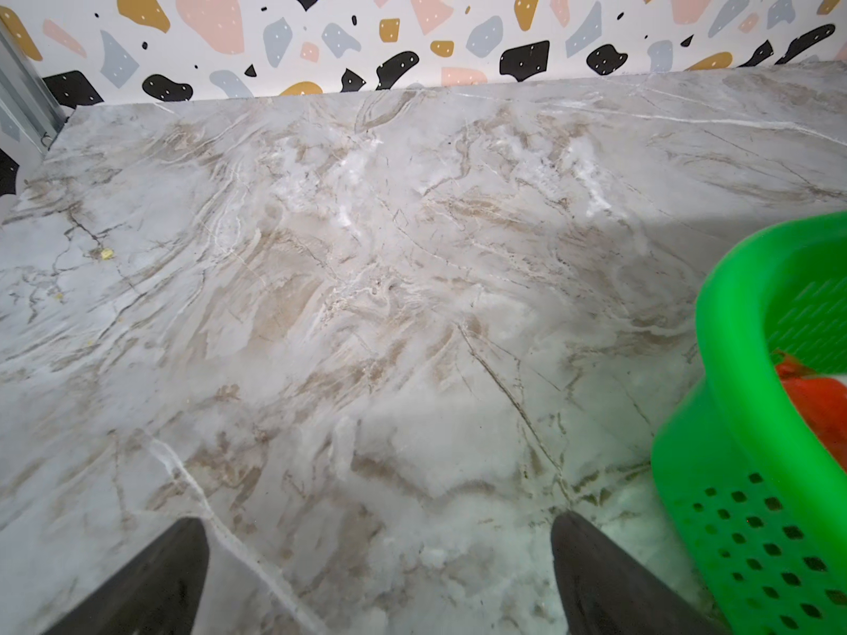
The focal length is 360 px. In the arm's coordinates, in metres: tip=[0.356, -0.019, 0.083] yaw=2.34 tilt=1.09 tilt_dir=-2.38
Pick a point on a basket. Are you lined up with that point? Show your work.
Basket: pixel (754, 307)
Spot straight below the gripper: (376, 558)
Gap right in the image ≈ 0.115 m
Gap up in the image ≈ 0.053 m
Image right, in the arm's axes = (cos(yaw), sin(yaw)) = (cos(2.34), sin(2.34)) = (-0.696, 0.718)
Image up, in the arm's axes = (-sin(yaw), cos(yaw)) = (-0.718, -0.696)
Move = gap right × image right + gap up × image up = 0.115 × (-0.696, 0.718) + 0.053 × (-0.718, -0.696) = (-0.118, 0.046) m
Target = tip + move = (0.356, -0.019) + (-0.118, 0.046) = (0.238, 0.027) m
Distance to move = √((-0.118)² + 0.046²) = 0.127 m
Lined up (within 0.02 m)? 0.127 ≥ 0.02, so no
